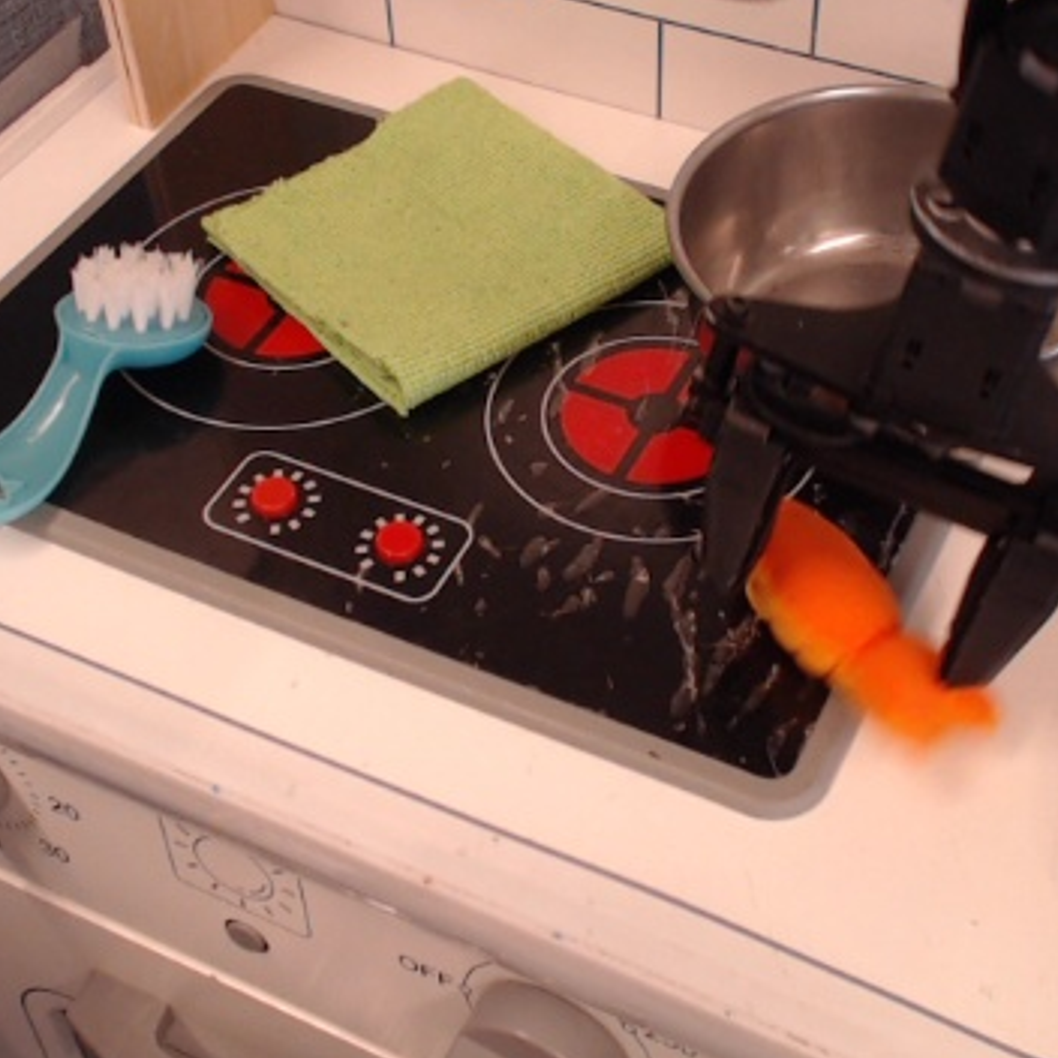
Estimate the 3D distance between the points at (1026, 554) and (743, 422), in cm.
6.4
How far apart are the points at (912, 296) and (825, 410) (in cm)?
4.7
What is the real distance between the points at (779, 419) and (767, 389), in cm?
0.7
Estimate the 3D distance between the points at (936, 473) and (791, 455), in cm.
3.1
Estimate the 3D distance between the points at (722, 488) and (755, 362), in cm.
2.8
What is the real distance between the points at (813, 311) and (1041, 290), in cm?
6.4
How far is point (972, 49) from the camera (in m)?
0.339
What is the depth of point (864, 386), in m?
0.373
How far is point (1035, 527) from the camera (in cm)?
37.9
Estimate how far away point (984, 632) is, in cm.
39.2
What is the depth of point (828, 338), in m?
0.383
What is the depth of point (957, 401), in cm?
36.4
